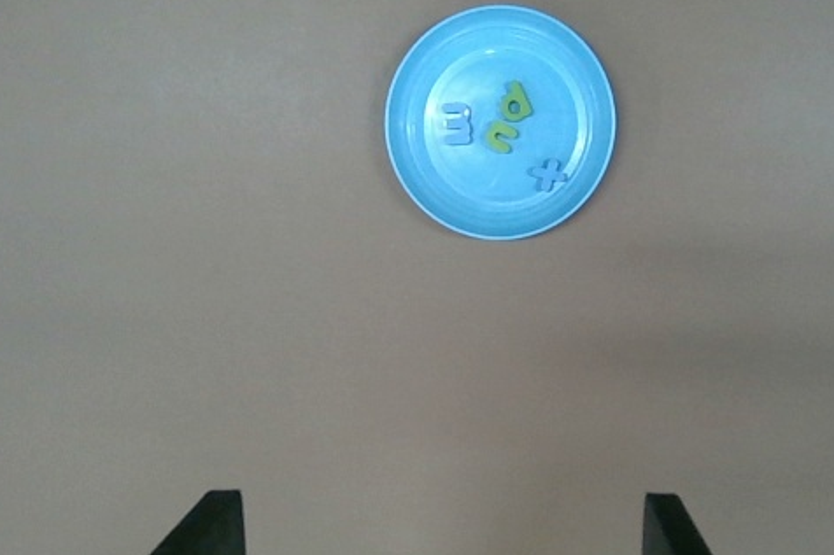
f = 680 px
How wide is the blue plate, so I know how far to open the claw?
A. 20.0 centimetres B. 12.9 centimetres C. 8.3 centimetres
A.
